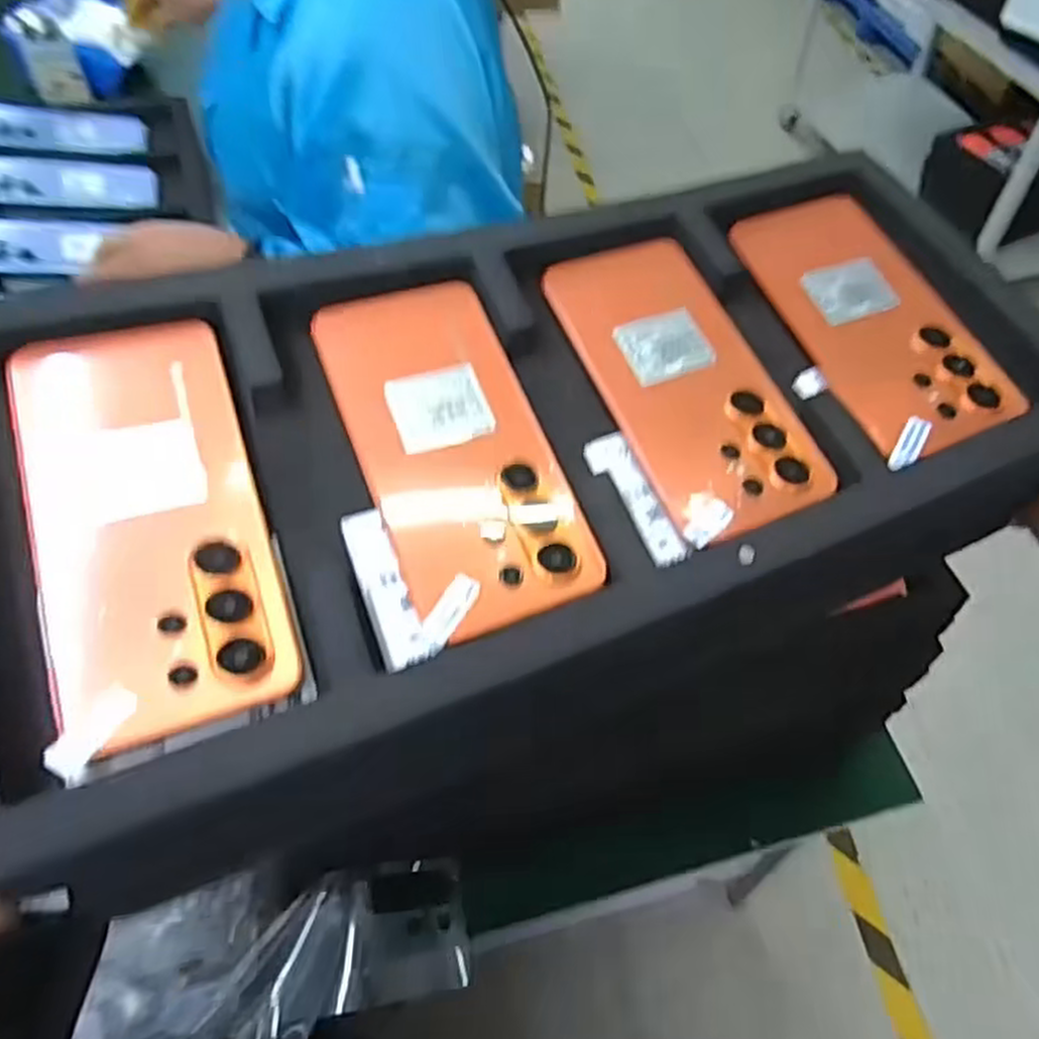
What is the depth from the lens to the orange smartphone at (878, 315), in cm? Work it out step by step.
Edge pixels: (785, 208), (964, 440)
Real size parallel to the image plane ≈ 14.6 cm
Apparent size = √((964 - 785)² + (440 - 208)²) = 293 px
Focal length ≈ 790 px
Distance from the camera = focal length × real size / apparent size = 790 × 14.6 / 293 = 39.4 cm
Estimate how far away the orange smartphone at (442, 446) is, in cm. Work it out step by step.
Edge pixels: (404, 290), (509, 625)
Real size parallel to the image plane ≈ 15.2 cm
Apparent size = √((509 - 404)² + (625 - 290)²) = 351 px
Distance from the camera = focal length × real size / apparent size = 790 × 15.2 / 351 = 34.2 cm
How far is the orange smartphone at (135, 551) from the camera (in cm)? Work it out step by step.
Edge pixels: (115, 331), (176, 749)
Real size parallel to the image plane ≈ 16.3 cm
Apparent size = √((176 - 115)² + (749 - 331)²) = 422 px
Distance from the camera = focal length × real size / apparent size = 790 × 16.3 / 422 = 30.5 cm
